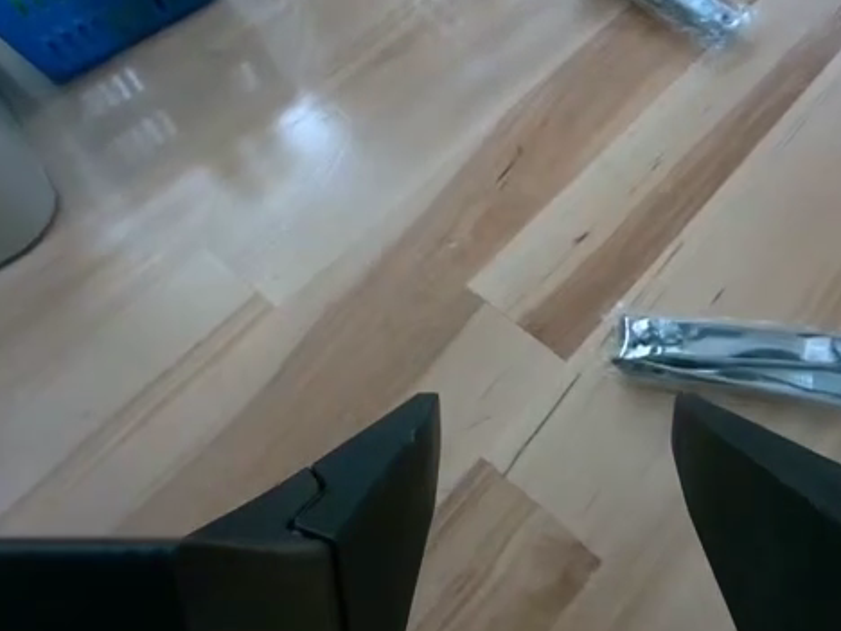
Forward gap along the gripper's axis between gripper tips and the silvery packet? Answer: 6.4 centimetres
Side offset from my fingertips to the silvery packet? Answer: Right by 6.5 centimetres
